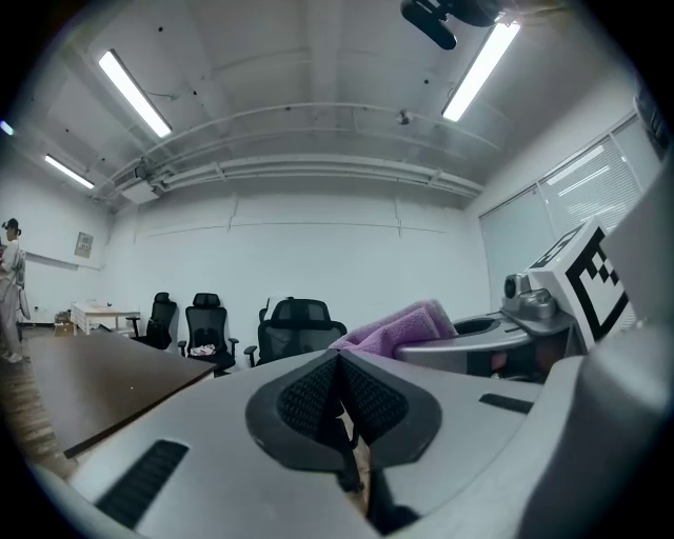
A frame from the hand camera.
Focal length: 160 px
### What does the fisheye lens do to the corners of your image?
The corners are dark, because the view has a rounded edge.

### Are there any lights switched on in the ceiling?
Yes, several long ceiling lights are on.

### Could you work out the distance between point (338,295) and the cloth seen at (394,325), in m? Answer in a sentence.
The direct distance between point (338,295) and the cloth seen at (394,325) works out to 1.79 m.

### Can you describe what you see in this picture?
A wide fisheye view over a grey gripper shows a white-walled room with black office chairs, a dark brown table, a purple cloth, a person standing at the far left and long ceiling lights.

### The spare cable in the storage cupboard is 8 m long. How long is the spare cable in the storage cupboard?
8 m

